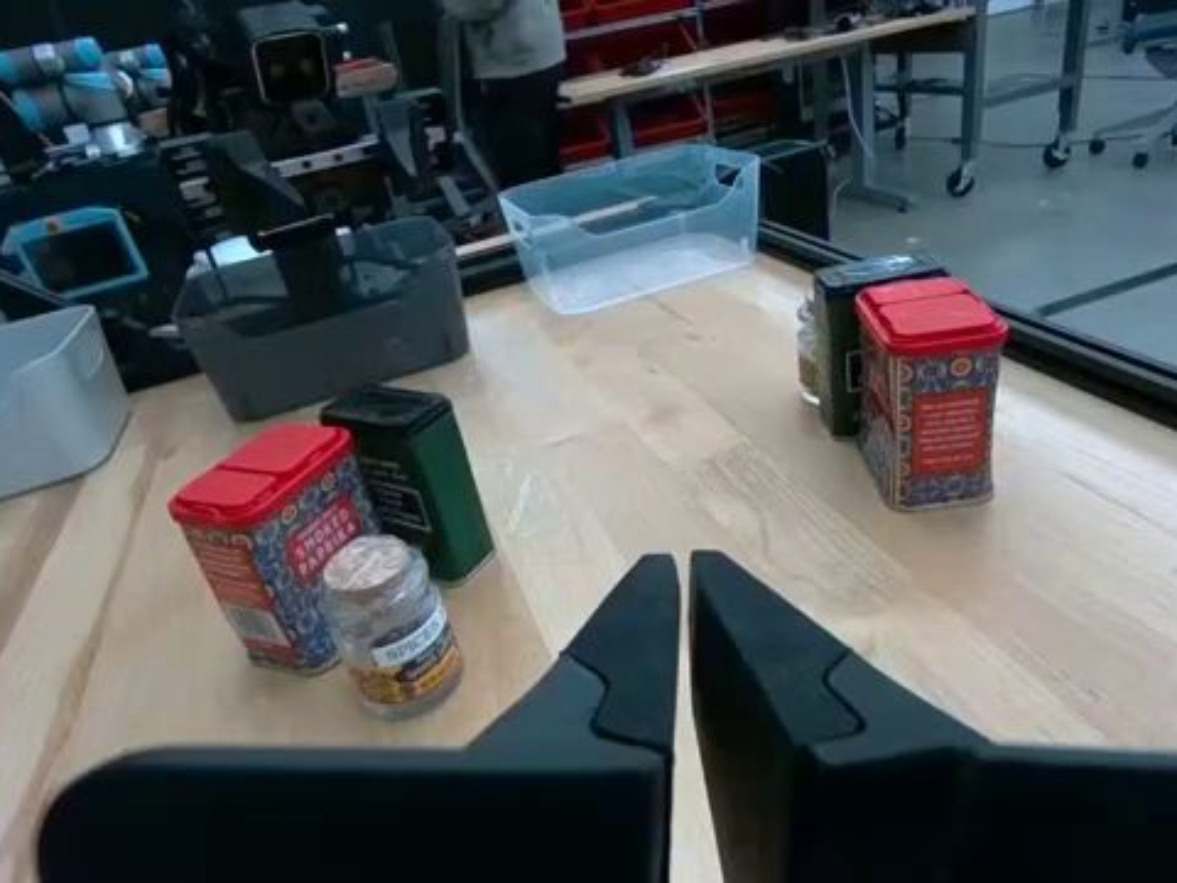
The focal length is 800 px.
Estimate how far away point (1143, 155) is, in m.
3.469
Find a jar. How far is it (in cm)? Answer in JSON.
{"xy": [383, 597], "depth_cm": 27.1}
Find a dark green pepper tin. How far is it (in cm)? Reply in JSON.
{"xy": [398, 420], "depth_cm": 32.1}
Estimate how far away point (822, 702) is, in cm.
6.5
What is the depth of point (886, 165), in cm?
417.1
